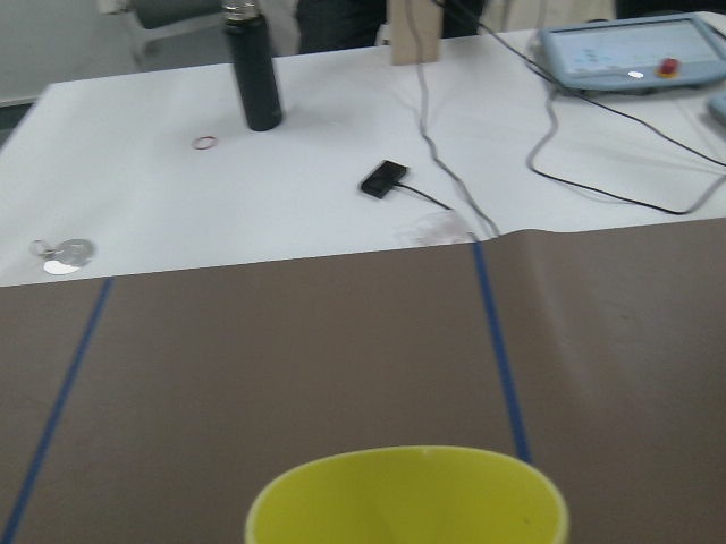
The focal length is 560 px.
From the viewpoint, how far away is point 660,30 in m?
0.907

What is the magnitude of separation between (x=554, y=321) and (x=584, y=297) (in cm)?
4.6

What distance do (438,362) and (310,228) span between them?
0.278 meters

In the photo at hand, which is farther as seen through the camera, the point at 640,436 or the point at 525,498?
the point at 640,436

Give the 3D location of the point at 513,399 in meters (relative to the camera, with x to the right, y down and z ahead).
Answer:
(0.087, 0.110, 0.476)

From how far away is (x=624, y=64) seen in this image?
33.71 inches

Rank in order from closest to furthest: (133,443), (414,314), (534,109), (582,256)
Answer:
1. (133,443)
2. (414,314)
3. (582,256)
4. (534,109)

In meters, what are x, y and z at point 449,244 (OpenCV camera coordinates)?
(0.045, -0.033, 0.651)

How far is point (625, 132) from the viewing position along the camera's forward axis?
2.676 ft

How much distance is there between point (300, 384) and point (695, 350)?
0.362 m

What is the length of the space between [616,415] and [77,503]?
437 mm

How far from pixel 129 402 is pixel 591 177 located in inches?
23.51

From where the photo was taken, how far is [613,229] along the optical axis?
631 mm

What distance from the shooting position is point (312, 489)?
0.559 ft

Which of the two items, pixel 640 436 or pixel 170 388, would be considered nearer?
pixel 640 436

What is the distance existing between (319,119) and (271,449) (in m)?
0.581

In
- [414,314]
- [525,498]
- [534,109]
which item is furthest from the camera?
[534,109]

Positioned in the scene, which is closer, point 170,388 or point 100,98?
point 170,388

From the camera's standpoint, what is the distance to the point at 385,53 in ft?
3.189

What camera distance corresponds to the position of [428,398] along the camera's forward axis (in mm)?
479

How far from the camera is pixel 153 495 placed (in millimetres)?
432

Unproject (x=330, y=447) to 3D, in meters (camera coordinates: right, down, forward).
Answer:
(-0.065, 0.141, 0.447)

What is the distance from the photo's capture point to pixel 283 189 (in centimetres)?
78.1
